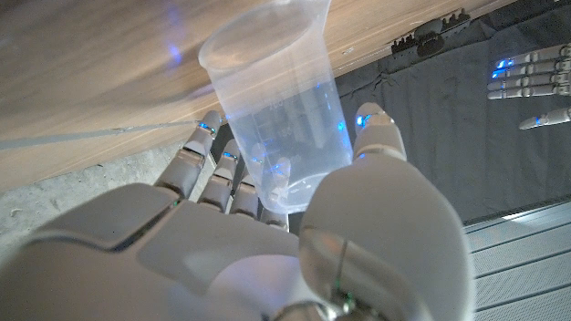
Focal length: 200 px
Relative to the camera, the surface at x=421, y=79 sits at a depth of 83 cm.
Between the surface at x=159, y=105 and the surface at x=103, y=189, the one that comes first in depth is the surface at x=159, y=105.
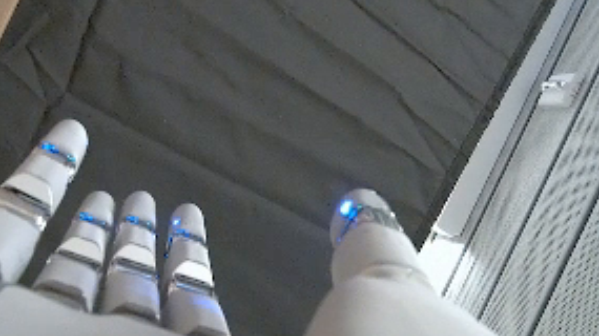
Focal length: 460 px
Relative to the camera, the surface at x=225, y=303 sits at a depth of 86 cm.
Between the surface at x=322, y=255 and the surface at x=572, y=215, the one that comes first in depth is the surface at x=322, y=255.
